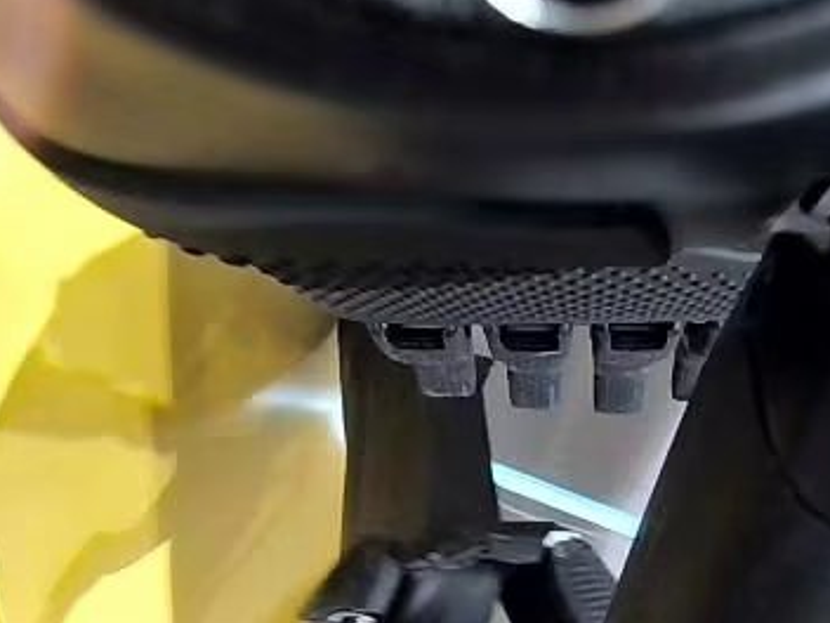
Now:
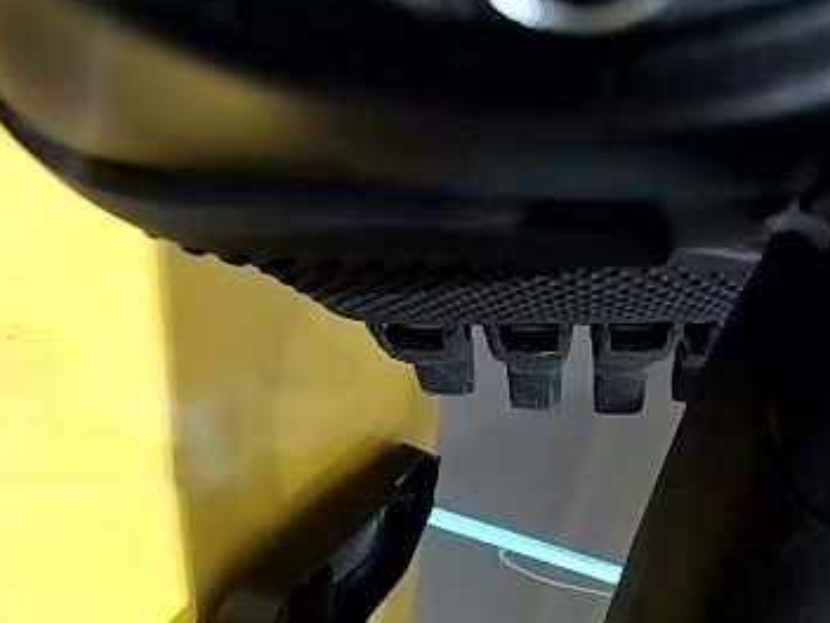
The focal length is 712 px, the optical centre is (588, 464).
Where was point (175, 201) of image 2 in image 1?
on the gripper
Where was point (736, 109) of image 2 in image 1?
on the gripper
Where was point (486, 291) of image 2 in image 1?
on the gripper
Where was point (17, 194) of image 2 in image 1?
out of view
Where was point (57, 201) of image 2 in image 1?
out of view
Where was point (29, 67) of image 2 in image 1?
on the gripper
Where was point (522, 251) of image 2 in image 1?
on the gripper
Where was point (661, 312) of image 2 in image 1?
on the gripper
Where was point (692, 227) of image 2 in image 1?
on the gripper
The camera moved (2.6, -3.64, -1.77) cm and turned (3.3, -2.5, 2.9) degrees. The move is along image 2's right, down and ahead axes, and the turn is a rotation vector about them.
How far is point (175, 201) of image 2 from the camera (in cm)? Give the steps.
Same point in image 1: it moves with the camera, so can't triangulate
Depth: about 6.6 cm
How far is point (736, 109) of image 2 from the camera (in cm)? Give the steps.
Same point in image 1: it moves with the camera, so can't triangulate
Depth: about 5.2 cm
